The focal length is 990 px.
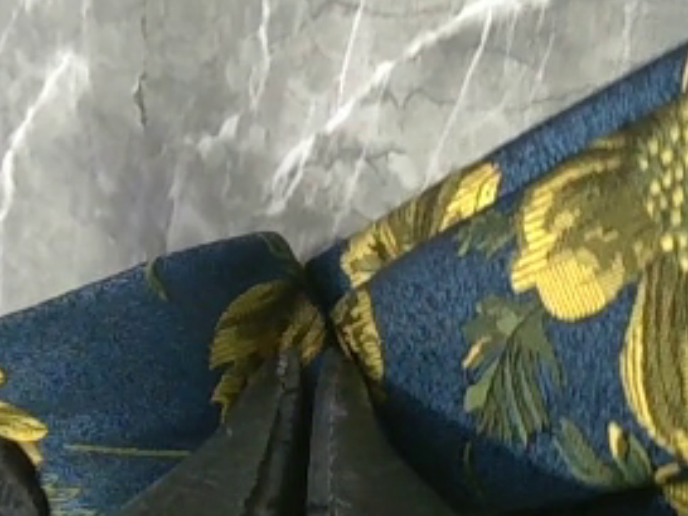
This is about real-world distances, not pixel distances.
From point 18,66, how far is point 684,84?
0.241 m

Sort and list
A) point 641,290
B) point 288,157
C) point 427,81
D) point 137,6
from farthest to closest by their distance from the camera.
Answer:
1. point 137,6
2. point 288,157
3. point 427,81
4. point 641,290

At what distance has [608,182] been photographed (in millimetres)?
95

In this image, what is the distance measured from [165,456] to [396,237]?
4.7 cm

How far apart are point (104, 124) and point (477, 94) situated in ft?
0.446

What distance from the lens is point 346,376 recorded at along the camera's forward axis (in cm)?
13.3

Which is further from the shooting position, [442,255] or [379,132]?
[379,132]

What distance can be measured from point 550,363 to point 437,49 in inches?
1.90

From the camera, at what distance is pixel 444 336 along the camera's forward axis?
0.116 metres

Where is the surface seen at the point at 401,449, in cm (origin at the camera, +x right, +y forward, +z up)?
(0.7, 12.4, -2.4)

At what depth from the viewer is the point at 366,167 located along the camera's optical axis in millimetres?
147

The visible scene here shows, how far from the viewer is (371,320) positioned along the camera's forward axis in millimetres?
130

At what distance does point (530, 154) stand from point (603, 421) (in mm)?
31

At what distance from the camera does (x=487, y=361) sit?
109 millimetres

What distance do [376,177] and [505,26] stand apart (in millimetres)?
35

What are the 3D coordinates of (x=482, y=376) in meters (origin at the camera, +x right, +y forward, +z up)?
(0.015, 0.110, -0.013)

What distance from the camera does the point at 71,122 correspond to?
0.258m

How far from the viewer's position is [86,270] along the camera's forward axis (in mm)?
265

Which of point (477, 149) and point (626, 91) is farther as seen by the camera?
point (477, 149)

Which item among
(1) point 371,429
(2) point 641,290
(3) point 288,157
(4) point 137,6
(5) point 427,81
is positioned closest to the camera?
(2) point 641,290

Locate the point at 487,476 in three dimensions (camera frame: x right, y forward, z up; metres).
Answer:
(0.016, 0.111, -0.025)

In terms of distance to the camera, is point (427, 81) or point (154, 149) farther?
point (154, 149)

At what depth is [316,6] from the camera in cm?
15.2
